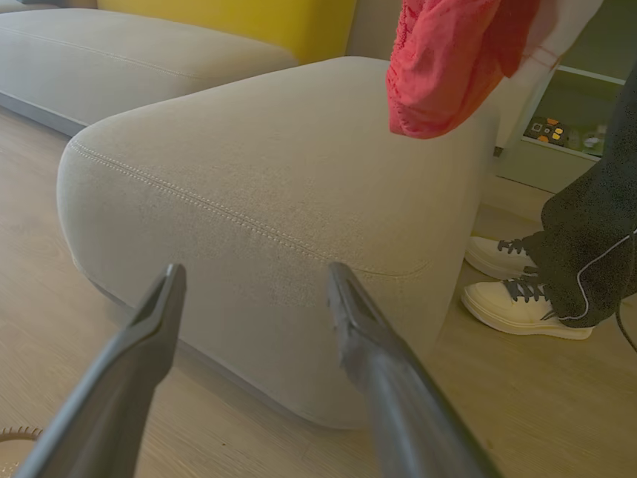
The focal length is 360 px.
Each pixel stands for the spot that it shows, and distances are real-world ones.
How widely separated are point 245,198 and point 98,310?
1.477 ft

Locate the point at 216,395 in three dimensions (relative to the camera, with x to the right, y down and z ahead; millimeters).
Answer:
(-165, 253, 574)

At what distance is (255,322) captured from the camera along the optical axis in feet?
1.363

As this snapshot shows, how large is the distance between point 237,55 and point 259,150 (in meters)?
0.607

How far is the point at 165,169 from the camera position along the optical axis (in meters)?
0.428

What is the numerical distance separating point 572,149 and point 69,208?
161.4cm

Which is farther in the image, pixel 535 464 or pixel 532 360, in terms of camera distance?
pixel 532 360

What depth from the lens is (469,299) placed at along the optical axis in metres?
0.857

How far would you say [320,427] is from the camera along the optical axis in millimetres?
574

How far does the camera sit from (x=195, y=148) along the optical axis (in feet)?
1.493

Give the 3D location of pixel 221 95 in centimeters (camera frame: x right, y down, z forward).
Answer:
(-16.7, -24.6, 60.0)

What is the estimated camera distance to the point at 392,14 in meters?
1.228

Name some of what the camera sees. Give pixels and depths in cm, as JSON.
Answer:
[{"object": "yellow backrest", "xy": [238, 12], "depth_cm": 114.7}]

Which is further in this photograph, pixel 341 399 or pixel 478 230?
pixel 478 230

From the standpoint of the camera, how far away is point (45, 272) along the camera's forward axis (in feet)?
2.237

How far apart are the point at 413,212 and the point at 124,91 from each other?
32.70 inches

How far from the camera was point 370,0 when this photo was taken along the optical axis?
1219 millimetres

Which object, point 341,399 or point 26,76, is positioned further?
point 26,76
